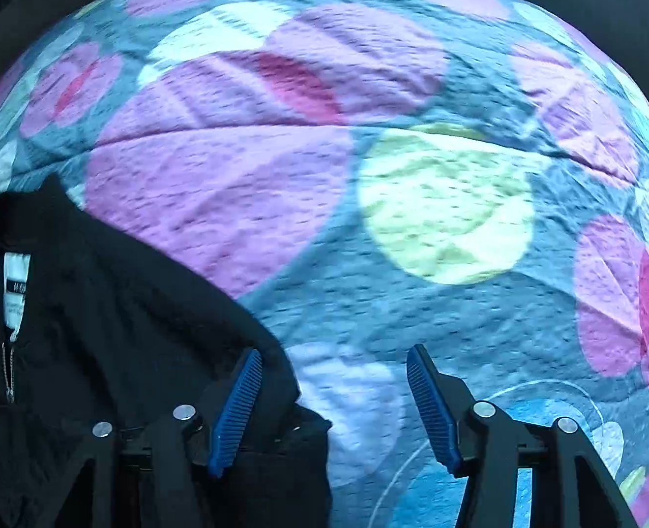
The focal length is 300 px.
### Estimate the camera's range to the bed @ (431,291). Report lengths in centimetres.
14.2 cm

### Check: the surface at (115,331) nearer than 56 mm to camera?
No

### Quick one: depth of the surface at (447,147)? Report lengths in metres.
0.149 m

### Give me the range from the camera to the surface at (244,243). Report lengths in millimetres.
145 mm

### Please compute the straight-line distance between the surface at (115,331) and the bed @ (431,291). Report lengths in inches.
6.5 in

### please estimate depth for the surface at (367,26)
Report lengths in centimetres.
15.6 cm

